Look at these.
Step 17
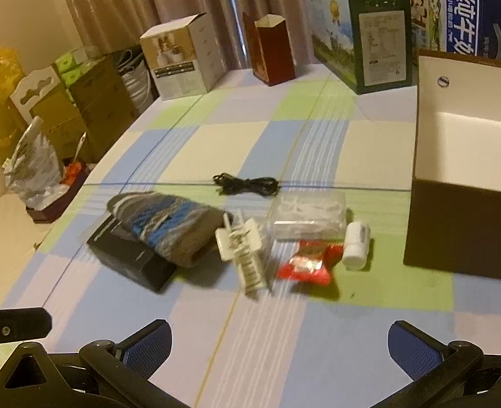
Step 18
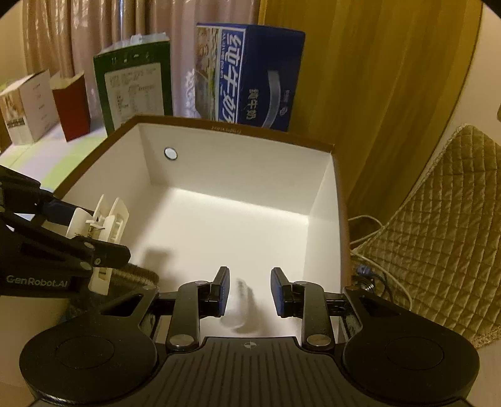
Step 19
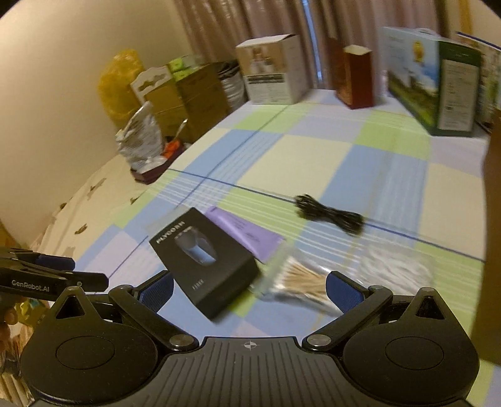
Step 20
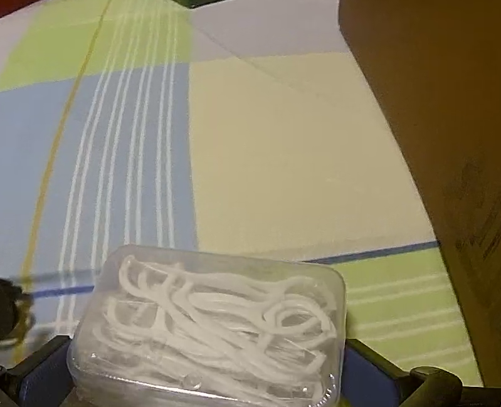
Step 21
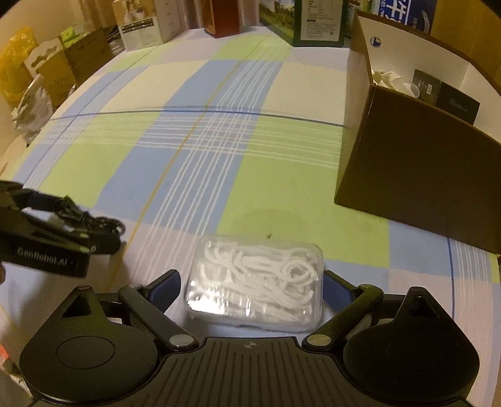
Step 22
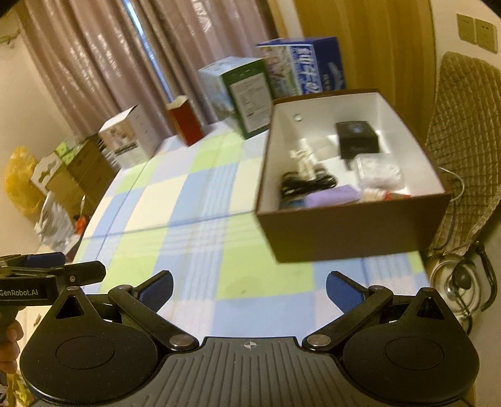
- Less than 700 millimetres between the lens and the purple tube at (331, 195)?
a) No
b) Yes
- b
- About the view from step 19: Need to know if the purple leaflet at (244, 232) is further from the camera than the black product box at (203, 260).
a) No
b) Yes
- b
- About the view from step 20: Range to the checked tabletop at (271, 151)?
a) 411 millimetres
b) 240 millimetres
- b
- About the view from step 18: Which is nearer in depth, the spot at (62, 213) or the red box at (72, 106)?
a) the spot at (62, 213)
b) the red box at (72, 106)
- a
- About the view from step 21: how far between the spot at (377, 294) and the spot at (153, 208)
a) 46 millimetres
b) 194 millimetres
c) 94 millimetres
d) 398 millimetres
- b
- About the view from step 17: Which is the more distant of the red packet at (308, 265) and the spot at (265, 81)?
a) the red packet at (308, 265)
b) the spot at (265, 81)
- b
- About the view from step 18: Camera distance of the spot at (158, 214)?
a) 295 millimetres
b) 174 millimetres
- a
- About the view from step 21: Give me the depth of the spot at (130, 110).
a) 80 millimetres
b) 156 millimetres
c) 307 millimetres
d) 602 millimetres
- c
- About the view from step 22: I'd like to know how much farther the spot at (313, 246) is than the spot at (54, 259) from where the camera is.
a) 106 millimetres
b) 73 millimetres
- a
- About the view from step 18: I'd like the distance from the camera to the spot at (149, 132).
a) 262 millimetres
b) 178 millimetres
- a
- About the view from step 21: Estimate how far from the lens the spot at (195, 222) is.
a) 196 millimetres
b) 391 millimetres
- a
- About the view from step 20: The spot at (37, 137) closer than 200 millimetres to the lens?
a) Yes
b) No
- b
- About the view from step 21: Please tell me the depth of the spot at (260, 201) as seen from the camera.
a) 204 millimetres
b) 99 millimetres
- a
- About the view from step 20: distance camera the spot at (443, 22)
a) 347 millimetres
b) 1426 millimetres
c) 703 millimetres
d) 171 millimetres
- d
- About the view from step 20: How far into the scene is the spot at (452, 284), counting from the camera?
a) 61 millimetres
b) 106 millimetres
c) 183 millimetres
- c
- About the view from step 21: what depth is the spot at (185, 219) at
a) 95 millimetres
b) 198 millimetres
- b
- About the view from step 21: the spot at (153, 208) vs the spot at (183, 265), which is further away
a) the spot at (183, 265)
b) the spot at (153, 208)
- b
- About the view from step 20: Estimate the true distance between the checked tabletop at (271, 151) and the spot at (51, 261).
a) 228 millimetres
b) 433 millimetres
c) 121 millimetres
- c
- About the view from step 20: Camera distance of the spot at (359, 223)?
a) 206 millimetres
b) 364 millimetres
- a
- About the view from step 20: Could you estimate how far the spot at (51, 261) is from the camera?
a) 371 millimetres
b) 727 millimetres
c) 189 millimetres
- c
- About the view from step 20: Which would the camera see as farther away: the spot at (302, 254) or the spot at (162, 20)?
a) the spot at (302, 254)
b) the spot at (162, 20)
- b
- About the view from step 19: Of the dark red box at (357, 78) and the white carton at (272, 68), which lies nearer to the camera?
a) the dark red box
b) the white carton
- a
